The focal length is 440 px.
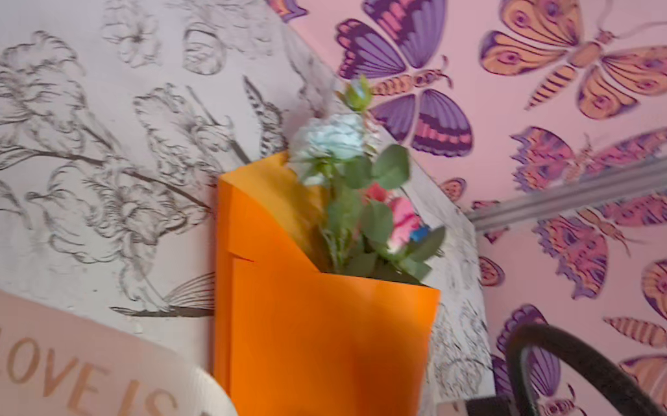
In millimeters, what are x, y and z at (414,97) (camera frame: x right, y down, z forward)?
(106, -150, 712)

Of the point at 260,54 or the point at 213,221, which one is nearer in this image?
the point at 213,221

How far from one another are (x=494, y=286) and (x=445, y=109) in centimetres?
37.3

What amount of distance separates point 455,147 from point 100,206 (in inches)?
25.78

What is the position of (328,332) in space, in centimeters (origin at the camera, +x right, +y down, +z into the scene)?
(-0.8, 9.7, 36.5)

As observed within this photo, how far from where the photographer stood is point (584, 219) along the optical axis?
35.88 inches

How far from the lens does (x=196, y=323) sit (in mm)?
303

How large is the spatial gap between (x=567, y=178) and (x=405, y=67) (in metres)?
0.41

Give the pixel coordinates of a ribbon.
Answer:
[55, 376]

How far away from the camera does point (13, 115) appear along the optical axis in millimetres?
228

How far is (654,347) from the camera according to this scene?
783 millimetres

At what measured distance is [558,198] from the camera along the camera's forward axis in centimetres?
92.8

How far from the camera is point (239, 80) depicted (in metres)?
0.43

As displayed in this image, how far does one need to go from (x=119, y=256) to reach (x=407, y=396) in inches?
11.13

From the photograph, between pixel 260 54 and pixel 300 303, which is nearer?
pixel 300 303

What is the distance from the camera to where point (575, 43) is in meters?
0.66

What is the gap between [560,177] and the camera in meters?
0.91

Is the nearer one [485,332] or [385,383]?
[385,383]
